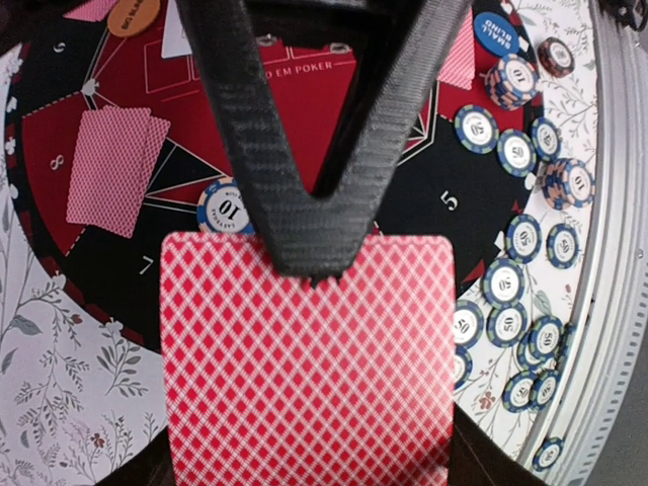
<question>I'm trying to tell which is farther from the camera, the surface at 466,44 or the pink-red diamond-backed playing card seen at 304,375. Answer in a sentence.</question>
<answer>Between the surface at 466,44 and the pink-red diamond-backed playing card seen at 304,375, the greater distance from the camera belongs to the surface at 466,44.</answer>
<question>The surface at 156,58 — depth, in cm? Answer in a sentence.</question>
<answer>The surface at 156,58 sits 21.9 centimetres from the camera.</answer>
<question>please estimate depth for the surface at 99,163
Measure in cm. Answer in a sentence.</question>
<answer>Looking through the camera, the surface at 99,163 is about 21.5 centimetres away.</answer>
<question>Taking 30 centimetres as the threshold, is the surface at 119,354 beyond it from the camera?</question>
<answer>no</answer>
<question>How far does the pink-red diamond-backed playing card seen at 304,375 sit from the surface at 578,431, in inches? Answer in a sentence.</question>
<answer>The vector from the surface at 578,431 to the pink-red diamond-backed playing card seen at 304,375 has a length of 14.6 inches.</answer>
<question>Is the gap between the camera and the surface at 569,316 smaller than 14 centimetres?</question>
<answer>no</answer>
